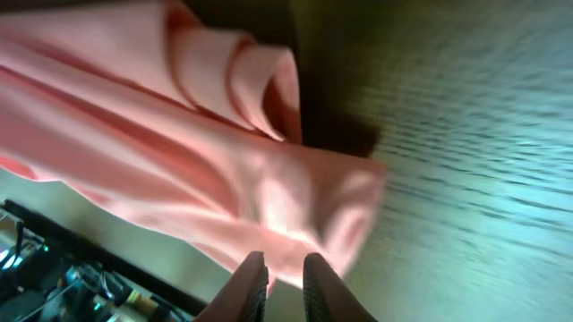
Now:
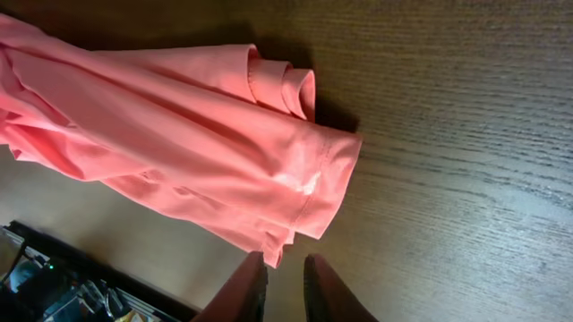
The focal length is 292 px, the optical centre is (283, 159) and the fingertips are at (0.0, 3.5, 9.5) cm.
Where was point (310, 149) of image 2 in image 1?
[291, 193]
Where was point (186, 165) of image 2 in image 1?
[123, 187]
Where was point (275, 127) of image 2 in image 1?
[232, 152]
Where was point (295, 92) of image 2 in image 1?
[256, 95]
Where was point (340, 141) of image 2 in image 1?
[344, 180]
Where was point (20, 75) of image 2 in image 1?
out of view
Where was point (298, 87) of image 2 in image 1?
[262, 84]
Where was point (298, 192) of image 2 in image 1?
[282, 235]
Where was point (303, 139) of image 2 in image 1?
[280, 176]
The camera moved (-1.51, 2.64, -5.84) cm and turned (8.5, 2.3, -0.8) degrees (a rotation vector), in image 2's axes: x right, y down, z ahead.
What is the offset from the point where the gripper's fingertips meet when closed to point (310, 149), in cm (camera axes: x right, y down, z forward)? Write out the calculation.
Match in image 1: (291, 193)
Lens distortion: small
Without the rotation = (291, 193) rotated by (-8.5, -2.3, 0.8) degrees = (279, 238)
Parallax in y = 238 − 149 = 89 px
Pixels from centre = 238 − 159 = 79 px
Depth = (focal length × move down − pixels from centre × move ahead) / parallax = (292 × 2.64 − 79 × (-5.84)) / 89 = (770.88 − (-461.36)) / 89 = 1232.24 / 89 = 13.8 cm
Right of the camera = (x − centre x) × depth / focal length = (310 − 283) × 13.8 / 292 = 1.3 cm
Down from the camera = (y − centre y) × depth / focal length = (149 − 159) × 13.8 / 292 = -0.5 cm
From the fingertips = (right, down, depth) − fingertips = (1.3, -0.5, 13.8) − (0.0, 3.5, 9.5) = (1.3, -4.0, 4.3) cm
Between the fingers? no
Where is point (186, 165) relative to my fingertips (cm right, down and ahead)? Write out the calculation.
Match in image 1: (123, 187)
Lens distortion: small
Without the rotation = (123, 187) rotated by (-8.5, -2.3, 0.8) degrees = (102, 230)
Parallax in x = 102 − 186 = -84 px
Pixels from centre = 102 − 283 = -181 px
Depth = (focal length × move right − pixels from centre × move ahead) / parallax = (292 × (-1.51) − (-181) × (-5.84)) / (-84) = (-440.92 − 1057.04) / (-84) = -1497.96 / (-84) = 17.8 cm
Right of the camera = (x − centre x) × depth / focal length = (186 − 283) × 17.8 / 292 = -5.9 cm
Down from the camera = (y − centre y) × depth / focal length = (165 − 159) × 17.8 / 292 = 0.4 cm
From the fingertips = (right, down, depth) − fingertips = (-5.9, 0.4, 17.8) − (0.0, 3.5, 9.5) = (-5.9, -3.1, 8.3) cm
Between the fingers? no
